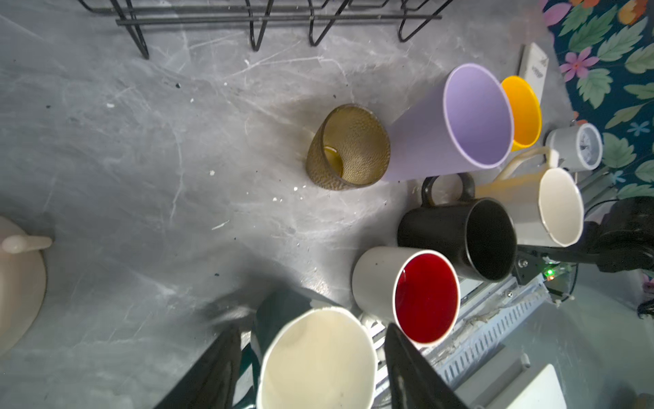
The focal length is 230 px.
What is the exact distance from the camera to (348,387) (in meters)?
0.174

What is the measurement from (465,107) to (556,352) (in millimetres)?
459

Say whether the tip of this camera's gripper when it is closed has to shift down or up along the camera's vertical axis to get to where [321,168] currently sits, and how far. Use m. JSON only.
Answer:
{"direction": "up", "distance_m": 0.084}

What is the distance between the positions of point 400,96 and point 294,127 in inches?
6.83

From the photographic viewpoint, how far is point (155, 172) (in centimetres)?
22.1

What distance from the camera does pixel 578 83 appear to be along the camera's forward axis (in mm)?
527

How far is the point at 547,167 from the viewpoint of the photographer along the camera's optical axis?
0.273 meters

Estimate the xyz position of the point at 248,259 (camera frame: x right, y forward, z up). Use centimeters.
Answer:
(-7.0, 24.4, -5.2)

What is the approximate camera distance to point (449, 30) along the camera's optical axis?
0.384 m

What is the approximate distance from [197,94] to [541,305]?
0.608 meters

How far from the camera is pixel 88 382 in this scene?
0.630 ft

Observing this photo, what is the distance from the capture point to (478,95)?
0.216 m

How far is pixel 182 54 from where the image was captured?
0.782 ft

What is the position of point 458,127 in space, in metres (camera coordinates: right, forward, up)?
(0.156, 0.245, 0.080)

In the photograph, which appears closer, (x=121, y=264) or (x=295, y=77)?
(x=121, y=264)

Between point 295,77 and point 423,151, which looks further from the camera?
point 295,77

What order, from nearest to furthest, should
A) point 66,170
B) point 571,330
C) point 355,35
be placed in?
point 66,170
point 355,35
point 571,330

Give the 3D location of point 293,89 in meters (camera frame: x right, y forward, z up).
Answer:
(-0.025, 0.278, 0.134)

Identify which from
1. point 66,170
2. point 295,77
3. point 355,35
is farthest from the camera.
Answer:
point 355,35

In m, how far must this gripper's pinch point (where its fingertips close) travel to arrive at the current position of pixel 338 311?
0.067

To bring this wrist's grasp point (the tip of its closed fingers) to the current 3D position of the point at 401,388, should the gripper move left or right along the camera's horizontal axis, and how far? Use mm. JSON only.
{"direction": "right", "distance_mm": 31}

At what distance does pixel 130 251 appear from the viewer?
210 mm

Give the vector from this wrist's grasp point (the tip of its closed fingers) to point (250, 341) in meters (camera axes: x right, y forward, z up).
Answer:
(-0.057, 0.114, -0.064)

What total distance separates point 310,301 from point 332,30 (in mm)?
319

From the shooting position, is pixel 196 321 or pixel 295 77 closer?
pixel 196 321

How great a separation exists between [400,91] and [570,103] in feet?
1.510

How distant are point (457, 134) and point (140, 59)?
33.6cm
